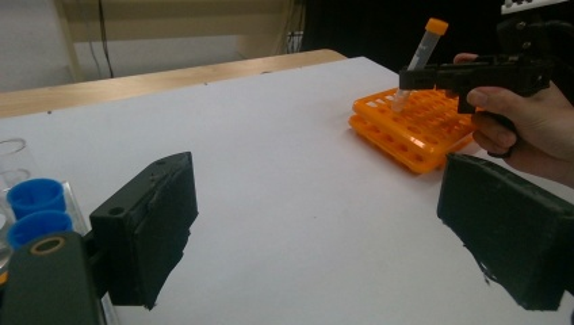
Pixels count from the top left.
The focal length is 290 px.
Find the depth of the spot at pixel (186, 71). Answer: 512 mm
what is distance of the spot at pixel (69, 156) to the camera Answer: 289 mm
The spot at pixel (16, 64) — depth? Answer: 1673 mm
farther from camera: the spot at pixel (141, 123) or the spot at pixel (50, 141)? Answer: the spot at pixel (141, 123)
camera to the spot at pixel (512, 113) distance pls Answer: 282 mm
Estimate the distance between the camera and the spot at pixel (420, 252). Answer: 271 mm
